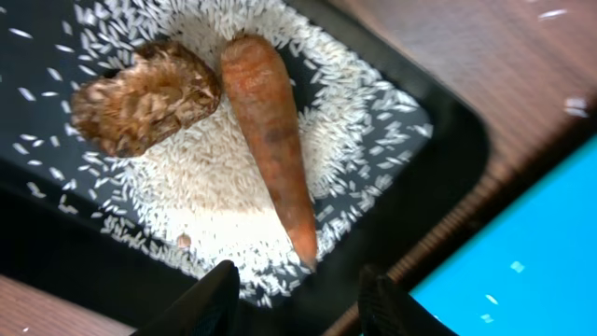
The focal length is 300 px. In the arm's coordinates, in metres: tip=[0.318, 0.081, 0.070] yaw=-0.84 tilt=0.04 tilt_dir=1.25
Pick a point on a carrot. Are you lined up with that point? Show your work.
Carrot: at (256, 78)
Where the gripper would land: (300, 194)
Gap right in the image ~ -0.018 m
Gap up in the image ~ 0.054 m
Image right, in the arm's axes = (cos(yaw), sin(yaw)) = (cos(-0.84), sin(-0.84)) = (0.667, -0.745)
Image up, in the arm's axes = (-sin(yaw), cos(yaw)) = (0.745, 0.667)
Move = gap right * image right + gap up * image up = -0.018 * (0.667, -0.745) + 0.054 * (0.745, 0.667) = (0.028, 0.049) m
Goal = tip + move = (0.318, 0.081) + (0.028, 0.049) = (0.346, 0.130) m
Distance to move = sqrt(0.028**2 + 0.049**2) = 0.056 m
Lined up (within 0.02 m)? 0.056 >= 0.02, so no
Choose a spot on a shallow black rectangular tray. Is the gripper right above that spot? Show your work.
Shallow black rectangular tray: at (62, 258)
Where the gripper would land: (300, 194)
Gap right in the image ~ -0.132 m
Gap up in the image ~ -0.044 m
Image right, in the arm's axes = (cos(yaw), sin(yaw)) = (cos(-0.84), sin(-0.84)) = (0.667, -0.745)
Image up, in the arm's axes = (-sin(yaw), cos(yaw)) = (0.745, 0.667)
Move = gap right * image right + gap up * image up = -0.132 * (0.667, -0.745) + (-0.044) * (0.745, 0.667) = (-0.121, 0.069) m
Goal = tip + move = (0.318, 0.081) + (-0.121, 0.069) = (0.197, 0.150) m
Distance to move = sqrt((-0.121)**2 + 0.069**2) = 0.139 m
Lined up (within 0.02 m)? 0.139 >= 0.02, so no
